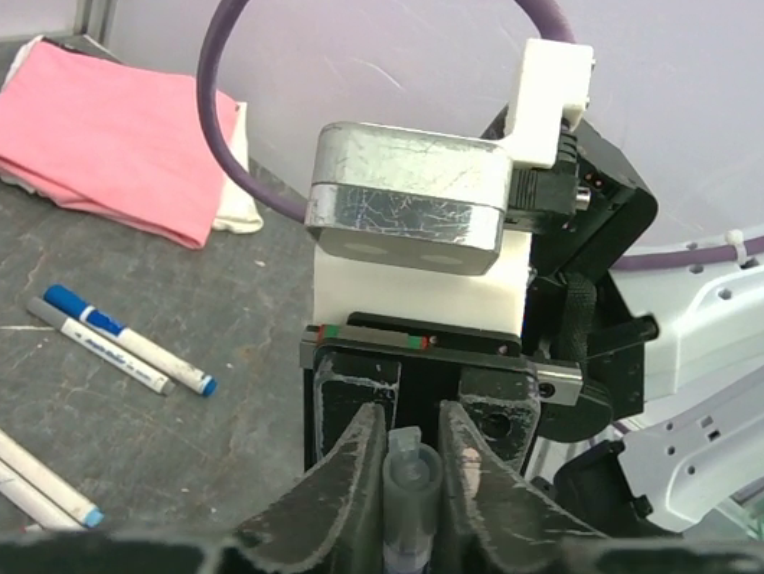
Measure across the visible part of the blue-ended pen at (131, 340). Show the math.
True size ≈ 14.3 cm
Opposite edges: (48, 289), (213, 390)
Apparent size = √((213 − 48)² + (390 − 289)²) = 193 px
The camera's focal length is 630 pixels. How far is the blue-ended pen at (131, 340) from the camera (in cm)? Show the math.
Depth = focal length × true size ÷ apparent size = 630 × 14.3 ÷ 193 = 46.7 cm
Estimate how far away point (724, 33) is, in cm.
55.6
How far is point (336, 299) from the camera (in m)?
0.17
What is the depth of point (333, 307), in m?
0.17
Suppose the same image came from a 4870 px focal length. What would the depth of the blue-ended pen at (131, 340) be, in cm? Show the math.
Depth = focal length × true size ÷ apparent size = 4870 × 14.3 ÷ 193 = 360.8 cm
